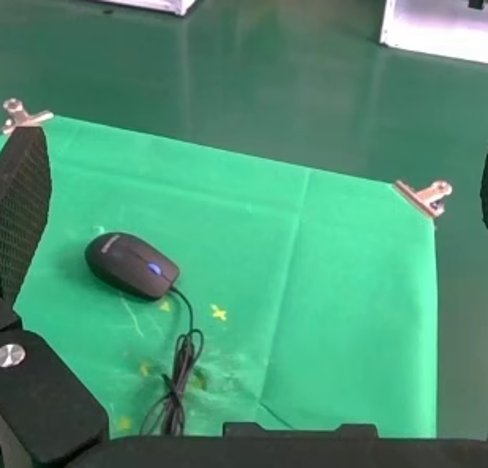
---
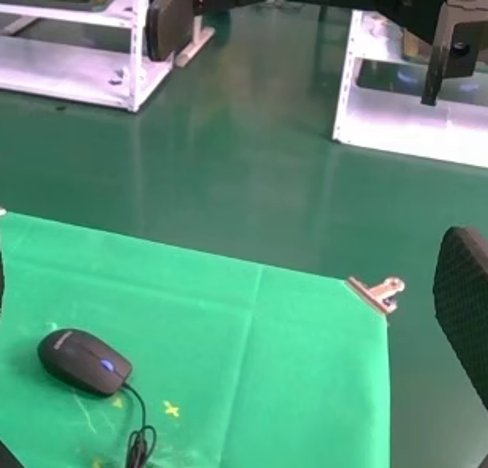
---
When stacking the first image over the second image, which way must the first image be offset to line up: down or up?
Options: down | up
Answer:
down
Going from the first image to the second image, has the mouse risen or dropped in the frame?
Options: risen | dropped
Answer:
dropped
